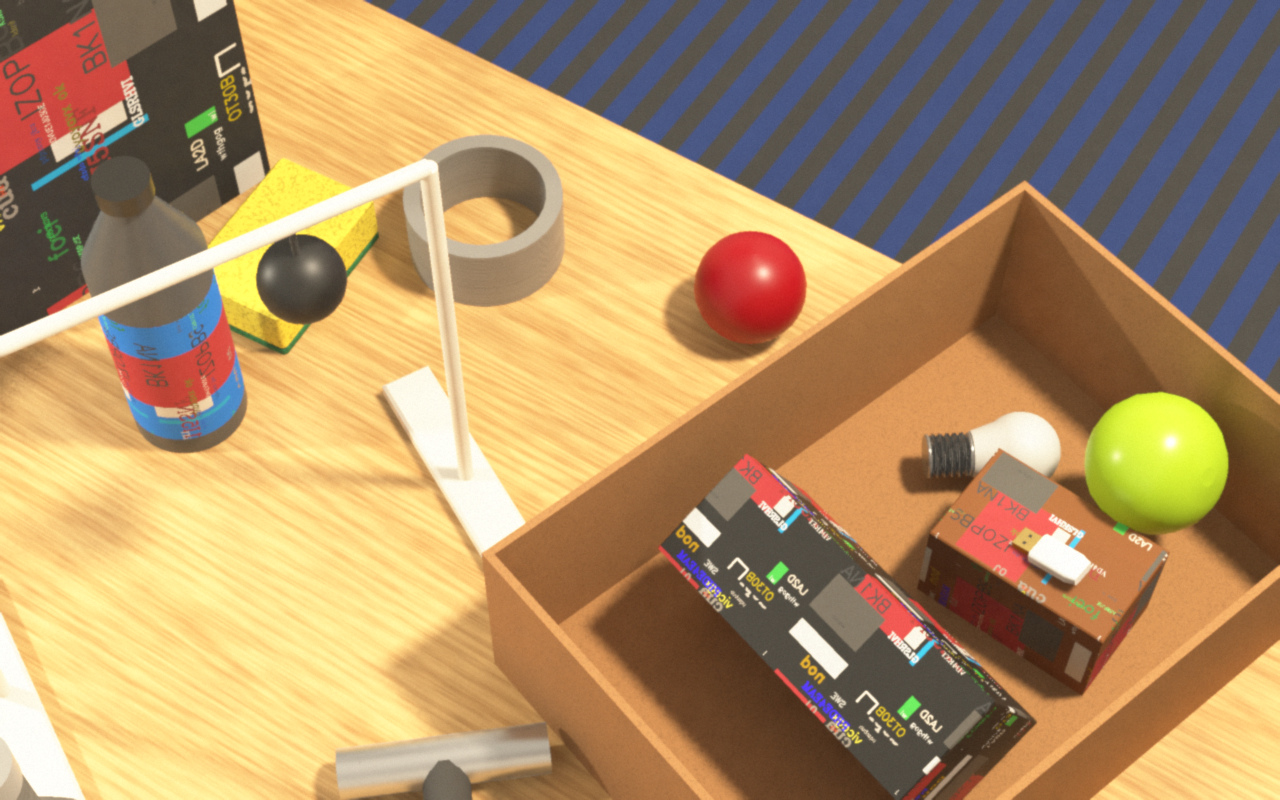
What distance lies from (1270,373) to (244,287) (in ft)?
4.20

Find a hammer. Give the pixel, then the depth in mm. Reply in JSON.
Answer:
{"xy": [443, 762], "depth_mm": 1104}

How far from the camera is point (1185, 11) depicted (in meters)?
2.48

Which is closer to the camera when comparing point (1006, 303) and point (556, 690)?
point (556, 690)

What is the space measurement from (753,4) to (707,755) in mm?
1499

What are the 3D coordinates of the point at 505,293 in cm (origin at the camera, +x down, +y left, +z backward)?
(-6.4, 8.1, -129.1)

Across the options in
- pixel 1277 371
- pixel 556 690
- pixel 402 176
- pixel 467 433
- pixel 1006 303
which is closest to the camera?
pixel 402 176

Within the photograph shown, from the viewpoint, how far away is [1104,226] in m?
2.30

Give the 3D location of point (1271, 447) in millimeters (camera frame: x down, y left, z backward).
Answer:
(25, -336, -1141)

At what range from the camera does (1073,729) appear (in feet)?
3.74

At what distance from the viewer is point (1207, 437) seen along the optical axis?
44.00 inches

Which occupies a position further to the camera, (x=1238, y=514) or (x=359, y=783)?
(x=1238, y=514)

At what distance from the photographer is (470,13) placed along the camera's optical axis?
2472 millimetres

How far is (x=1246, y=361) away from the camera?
219.9 centimetres

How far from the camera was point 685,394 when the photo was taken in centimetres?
126.4

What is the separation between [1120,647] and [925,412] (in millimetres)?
181

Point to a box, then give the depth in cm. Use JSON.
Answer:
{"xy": [1027, 593], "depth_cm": 111.5}

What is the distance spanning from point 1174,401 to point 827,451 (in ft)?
0.68

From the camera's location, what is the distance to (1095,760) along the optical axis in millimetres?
1061
